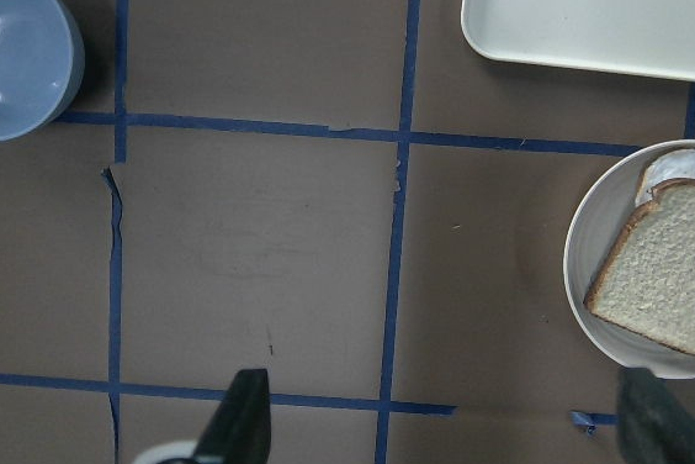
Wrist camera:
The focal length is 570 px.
distance from camera to the bread located at (666,285), in cm? Round it.
47 centimetres
Does the bread located at (666,285) lie on the left-hand or right-hand side of the gripper?
right
